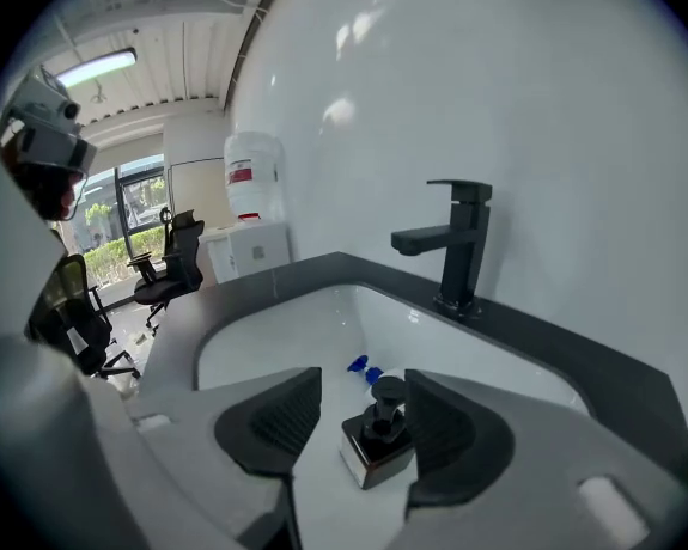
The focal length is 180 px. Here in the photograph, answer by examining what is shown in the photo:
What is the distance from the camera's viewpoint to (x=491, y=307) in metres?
0.228

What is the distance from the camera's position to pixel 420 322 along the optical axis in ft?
0.842

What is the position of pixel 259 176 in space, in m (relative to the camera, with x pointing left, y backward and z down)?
(0.415, -0.780, -0.473)

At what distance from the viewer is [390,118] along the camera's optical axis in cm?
30.6

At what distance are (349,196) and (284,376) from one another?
0.478 metres

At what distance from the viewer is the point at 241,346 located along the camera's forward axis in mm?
264

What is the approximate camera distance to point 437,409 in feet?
0.206

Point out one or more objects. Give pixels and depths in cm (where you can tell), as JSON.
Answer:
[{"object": "office chair", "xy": [174, 264]}, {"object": "pump bottle", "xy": [378, 442], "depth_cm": 13.9}, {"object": "water dispenser", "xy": [253, 173]}, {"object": "faucet", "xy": [455, 245]}, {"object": "counter", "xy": [574, 354]}]

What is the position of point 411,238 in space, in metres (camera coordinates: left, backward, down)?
(-0.063, -0.161, -0.035)

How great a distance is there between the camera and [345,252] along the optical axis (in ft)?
1.866

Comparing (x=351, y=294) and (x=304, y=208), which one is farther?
(x=304, y=208)

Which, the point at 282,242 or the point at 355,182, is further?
the point at 282,242

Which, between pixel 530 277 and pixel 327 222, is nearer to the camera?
pixel 530 277

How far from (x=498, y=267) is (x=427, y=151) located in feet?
0.789

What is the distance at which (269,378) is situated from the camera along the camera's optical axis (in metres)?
0.086

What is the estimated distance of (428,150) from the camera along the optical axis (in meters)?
0.270

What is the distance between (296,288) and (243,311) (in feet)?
0.352

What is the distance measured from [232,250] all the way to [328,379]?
0.761 m
